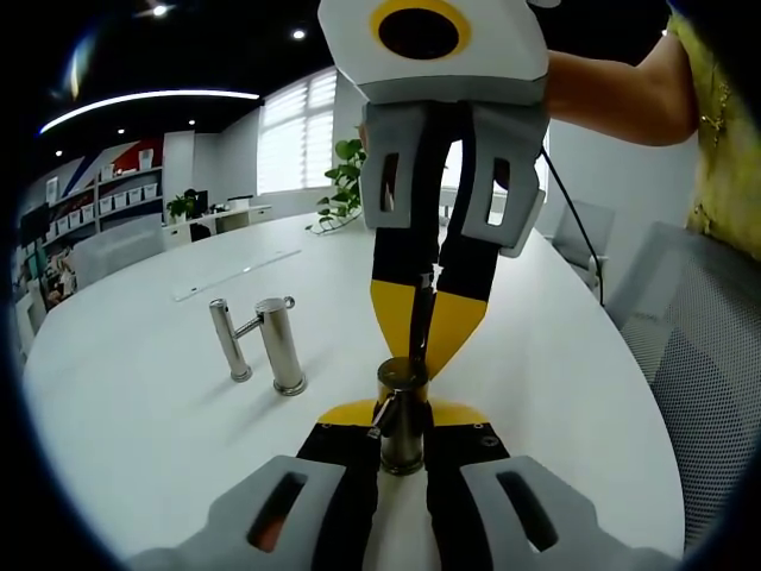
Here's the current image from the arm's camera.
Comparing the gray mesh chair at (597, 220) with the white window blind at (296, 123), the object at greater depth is the white window blind.
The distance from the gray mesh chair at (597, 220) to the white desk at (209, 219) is 3.821 m.
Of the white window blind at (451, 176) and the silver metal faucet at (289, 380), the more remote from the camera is the white window blind.
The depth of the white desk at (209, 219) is 2.335 m.
